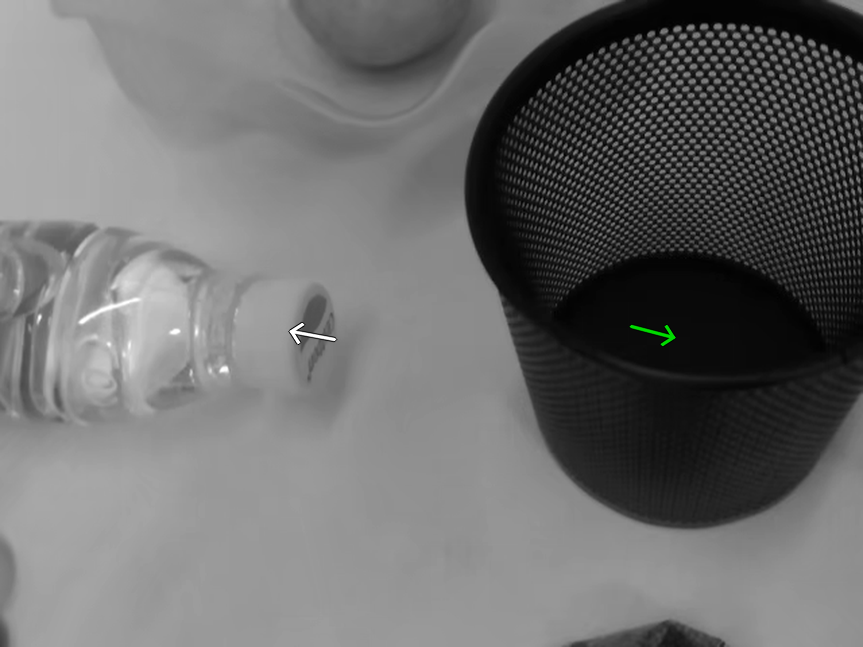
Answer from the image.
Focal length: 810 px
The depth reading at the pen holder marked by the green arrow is twenty-four centimetres.
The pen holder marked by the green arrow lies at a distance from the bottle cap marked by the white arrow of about eleven centimetres.
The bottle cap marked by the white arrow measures three centimetres across.
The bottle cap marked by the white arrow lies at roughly twenty-two centimetres from the camera.
